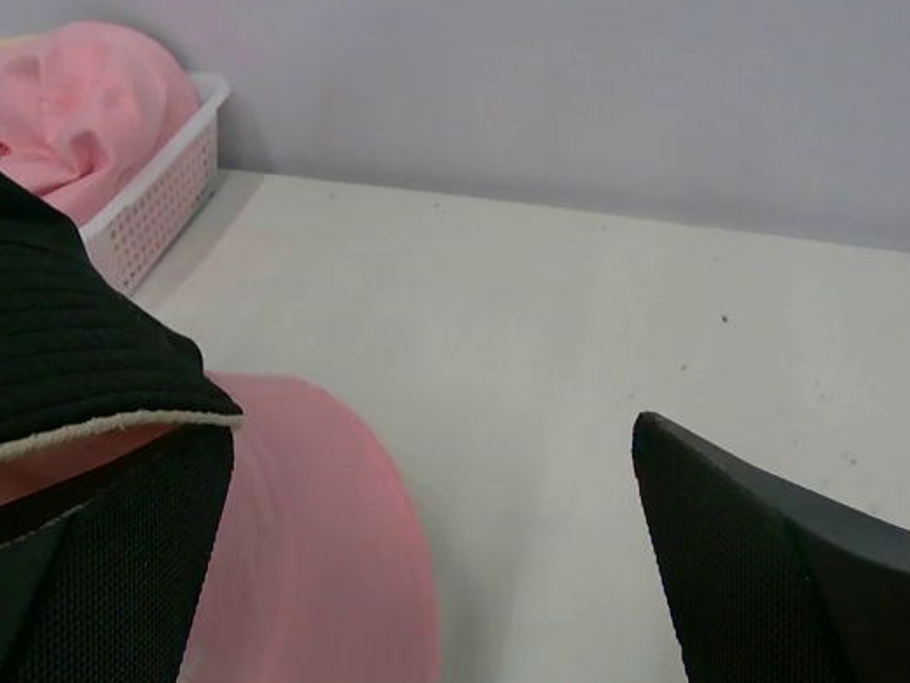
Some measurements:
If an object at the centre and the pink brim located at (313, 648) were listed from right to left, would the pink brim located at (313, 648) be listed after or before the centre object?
after

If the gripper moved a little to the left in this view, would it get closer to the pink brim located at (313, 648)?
yes

